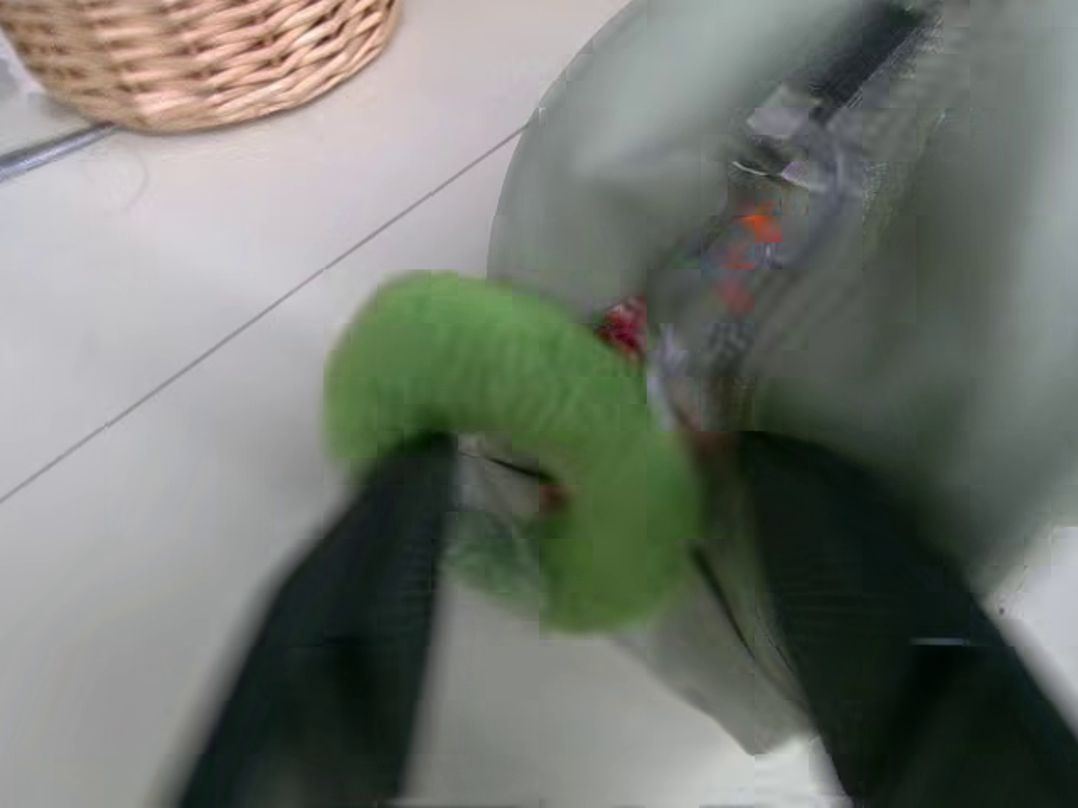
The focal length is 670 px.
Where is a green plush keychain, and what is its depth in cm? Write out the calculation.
Pixel: (447, 352)
Opposite edges: (361, 313), (686, 570)
Size in the image = sqrt((686 - 361)**2 + (570 - 313)**2) = 414 px
Real size ~ 6.0 cm
Distance from the camera = focal length * real size / size in the image = 670 * 6.0 / 414 = 9.7 cm
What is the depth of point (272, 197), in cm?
29.1
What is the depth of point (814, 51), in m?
0.085
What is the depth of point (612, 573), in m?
0.098
